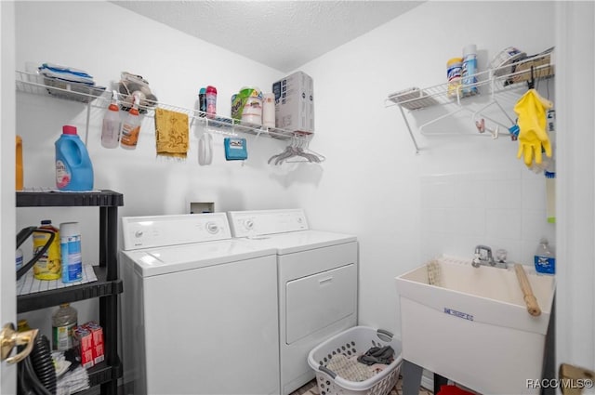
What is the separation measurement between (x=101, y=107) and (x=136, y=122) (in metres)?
0.25

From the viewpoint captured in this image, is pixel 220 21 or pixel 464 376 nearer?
pixel 464 376

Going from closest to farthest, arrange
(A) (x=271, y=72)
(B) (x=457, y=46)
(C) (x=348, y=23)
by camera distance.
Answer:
(B) (x=457, y=46) → (C) (x=348, y=23) → (A) (x=271, y=72)

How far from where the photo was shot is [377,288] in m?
2.07

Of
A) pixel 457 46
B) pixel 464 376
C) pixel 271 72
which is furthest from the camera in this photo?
pixel 271 72

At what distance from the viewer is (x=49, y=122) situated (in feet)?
5.10

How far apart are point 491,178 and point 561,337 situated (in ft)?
4.29

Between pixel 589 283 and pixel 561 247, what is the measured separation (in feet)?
0.20

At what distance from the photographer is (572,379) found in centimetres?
46

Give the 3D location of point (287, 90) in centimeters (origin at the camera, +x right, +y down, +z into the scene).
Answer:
(-9, -94, 239)

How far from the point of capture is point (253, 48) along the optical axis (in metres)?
2.34

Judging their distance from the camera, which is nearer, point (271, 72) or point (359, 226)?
point (359, 226)

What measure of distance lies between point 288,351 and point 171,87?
1.99 m

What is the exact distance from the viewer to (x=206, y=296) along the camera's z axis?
1343 mm

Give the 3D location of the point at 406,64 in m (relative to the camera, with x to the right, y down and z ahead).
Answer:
(0.77, -0.93, 1.92)

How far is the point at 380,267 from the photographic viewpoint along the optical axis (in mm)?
2059

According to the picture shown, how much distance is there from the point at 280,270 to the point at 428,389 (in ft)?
4.08

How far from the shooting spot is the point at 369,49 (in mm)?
2129

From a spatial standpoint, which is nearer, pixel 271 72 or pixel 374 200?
pixel 374 200

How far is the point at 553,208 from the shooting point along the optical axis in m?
1.33

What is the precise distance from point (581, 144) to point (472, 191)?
4.39ft

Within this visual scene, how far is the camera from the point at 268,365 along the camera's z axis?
62.2 inches

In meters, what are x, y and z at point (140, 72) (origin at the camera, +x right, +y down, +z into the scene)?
(-1.08, -0.86, 1.88)
